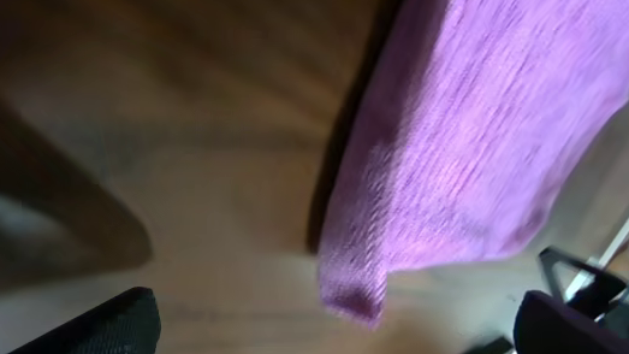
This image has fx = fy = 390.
From the lens, the spot at (3, 210) is about 3 inches away.
The distance separating the spot at (595, 181) and the spot at (3, 210) is roughly 21 inches.
From where the picture was taken, the spot at (547, 308) is about 3 inches away.
The distance between the lens and the spot at (549, 141) is 10 inches.
The depth gap between the spot at (422, 57) and the farther spot at (499, 312) is 14 inches.
Seen from the camera, the spot at (19, 325) lies at a depth of 4 inches.
